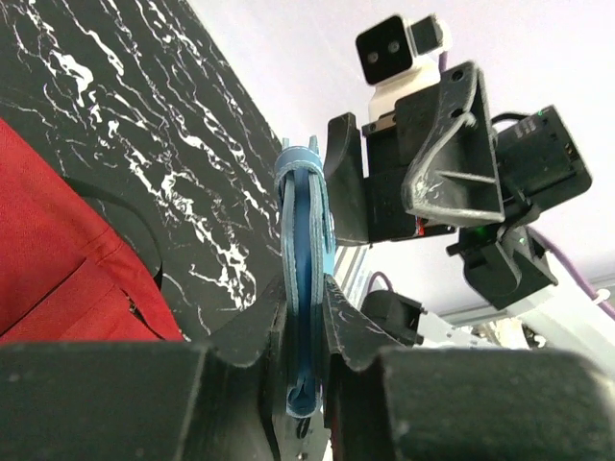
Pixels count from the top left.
**Guess how far the wallet located at (306, 250) is from the lens.
[A] 92 millimeters
[B] 130 millimeters**
B

**Guess how far the point at (349, 321) is from the lens.
[A] 340 millimeters
[B] 95 millimeters
[C] 145 millimeters
[D] 222 millimeters**
B

**Guess how far the point at (395, 136) is from the lens.
[A] 281 millimeters
[B] 561 millimeters**
A

**Guess how far the point at (283, 90) is from the lens.
[A] 217 millimeters
[B] 643 millimeters
[C] 374 millimeters**
B

**Guess how far the point at (294, 191) is from the lens.
[A] 78 millimeters
[B] 135 millimeters**
B

**Guess how far the point at (172, 254) is from the lens.
[A] 1682 millimeters
[B] 390 millimeters
[C] 810 millimeters**
B

**What's the camera's distance to the point at (377, 100)?
[A] 294 millimeters
[B] 168 millimeters
[C] 901 millimeters
[D] 515 millimeters**
A

